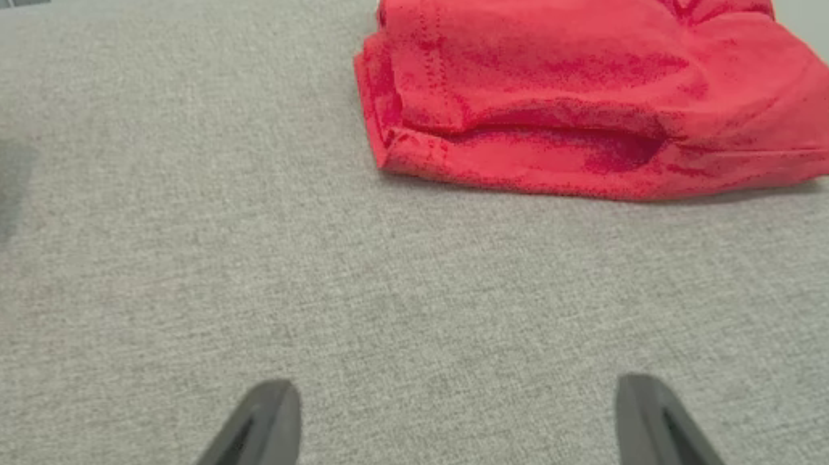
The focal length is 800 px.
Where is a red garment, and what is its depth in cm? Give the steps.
Pixel: (581, 65)
Edges: (358, 74), (815, 55)
Size in the image = sqrt((815 - 358)^2 + (74 - 55)^2) = 457 px
Physical size ≈ 16.4 cm
Depth = focal length * physical size / size in the image = 800 * 16.4 / 457 = 28.7 cm
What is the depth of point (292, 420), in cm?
10.3
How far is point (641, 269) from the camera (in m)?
0.243
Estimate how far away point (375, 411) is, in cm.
20.4
